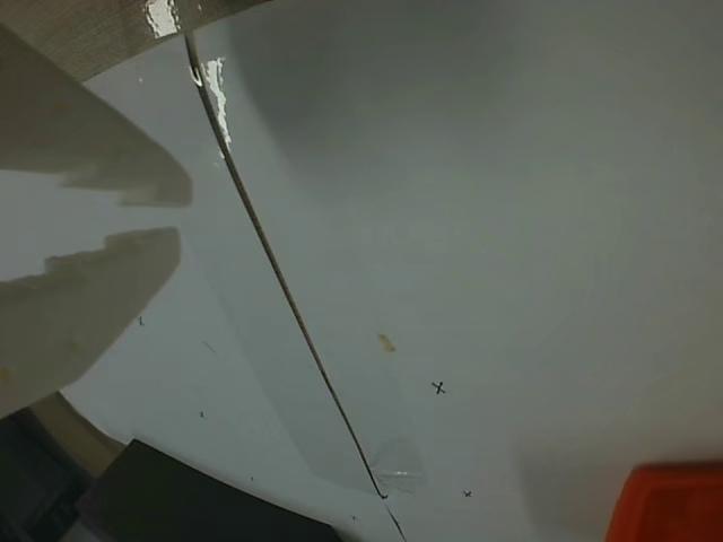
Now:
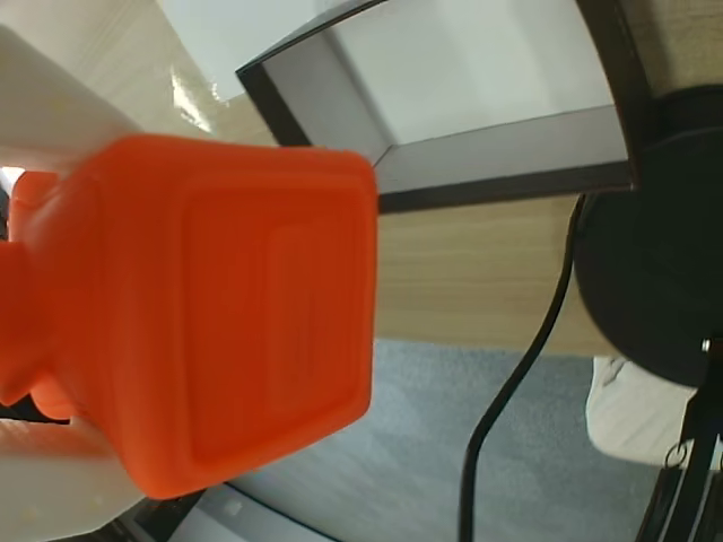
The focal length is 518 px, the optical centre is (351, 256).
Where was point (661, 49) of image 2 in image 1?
out of view
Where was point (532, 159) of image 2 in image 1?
out of view
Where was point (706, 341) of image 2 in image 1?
out of view
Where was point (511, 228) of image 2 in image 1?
out of view
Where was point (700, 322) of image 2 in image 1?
out of view
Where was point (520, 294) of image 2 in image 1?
out of view
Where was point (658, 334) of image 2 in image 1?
out of view
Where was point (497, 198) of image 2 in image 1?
out of view
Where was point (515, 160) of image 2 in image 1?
out of view
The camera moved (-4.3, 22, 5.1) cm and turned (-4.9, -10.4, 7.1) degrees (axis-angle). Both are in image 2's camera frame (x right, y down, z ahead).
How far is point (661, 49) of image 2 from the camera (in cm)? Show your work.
Same point in image 1: out of view, so can't triangulate
Estimated depth ~ 16.2 cm
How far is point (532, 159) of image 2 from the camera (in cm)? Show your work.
Same point in image 1: out of view, so can't triangulate
Estimated depth ~ 19.8 cm
